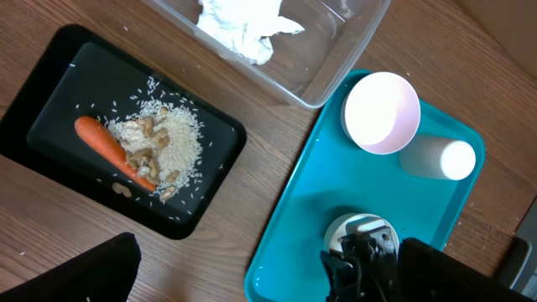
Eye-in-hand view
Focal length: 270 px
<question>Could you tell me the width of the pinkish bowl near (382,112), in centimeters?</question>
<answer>12</answer>
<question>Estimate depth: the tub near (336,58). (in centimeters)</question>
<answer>38</answer>
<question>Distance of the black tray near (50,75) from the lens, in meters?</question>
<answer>0.36</answer>
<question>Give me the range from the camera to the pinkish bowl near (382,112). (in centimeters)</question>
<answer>43</answer>
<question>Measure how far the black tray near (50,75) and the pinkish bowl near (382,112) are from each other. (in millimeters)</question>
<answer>476</answer>
